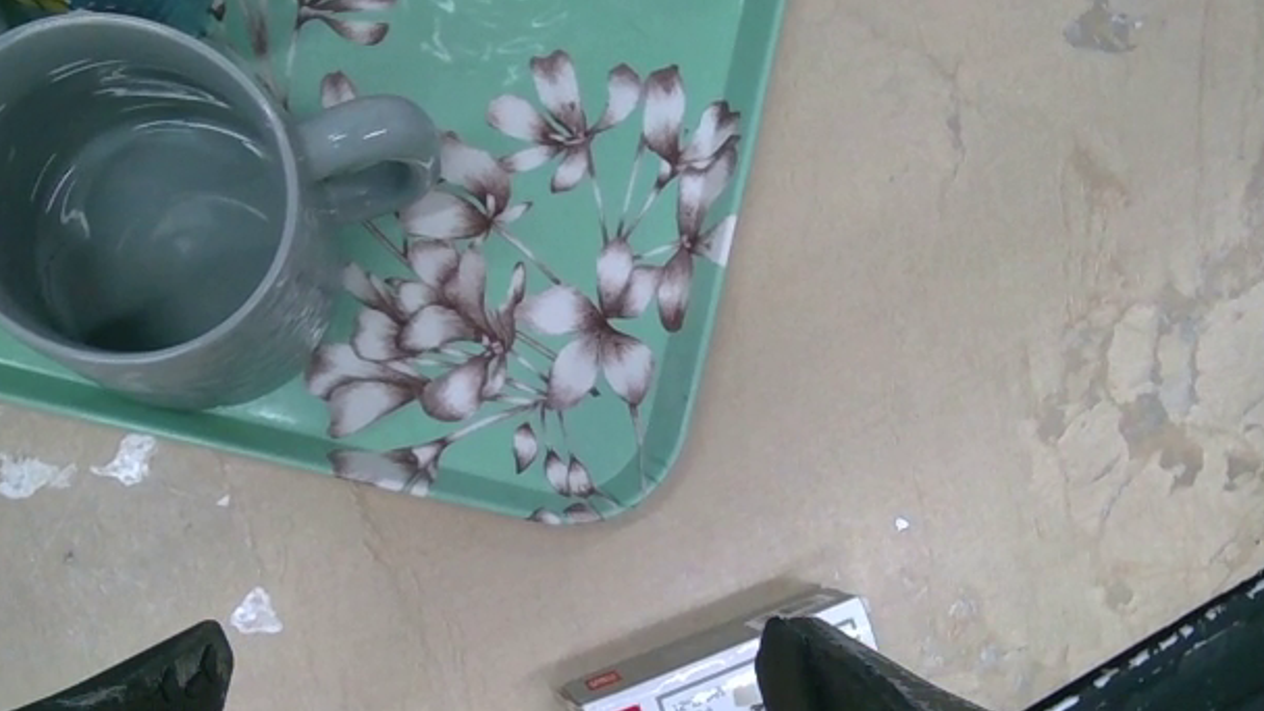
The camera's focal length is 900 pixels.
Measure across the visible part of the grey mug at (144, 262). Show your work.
Physical span ≈ 9.2 cm
Endpoints: (106, 388), (209, 48)
Span in pixels = √((209 - 106)² + (388 - 48)²) = 355 px
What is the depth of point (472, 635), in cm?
33.3
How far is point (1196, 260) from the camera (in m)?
0.386
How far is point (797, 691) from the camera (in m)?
0.146
